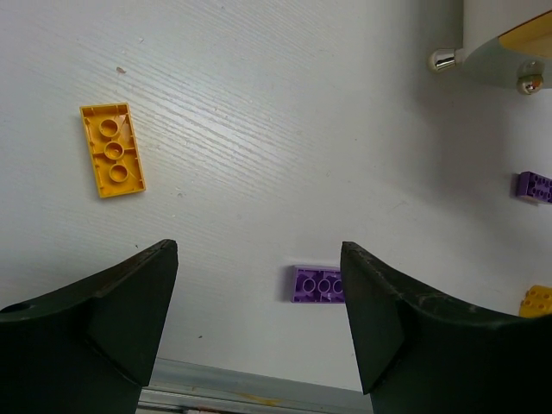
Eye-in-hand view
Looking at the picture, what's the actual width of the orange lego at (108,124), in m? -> Roughly 0.031 m
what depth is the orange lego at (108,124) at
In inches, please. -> Roughly 9.4 in
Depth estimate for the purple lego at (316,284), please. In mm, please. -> Roughly 310 mm
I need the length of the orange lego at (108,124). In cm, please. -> Roughly 6.3 cm
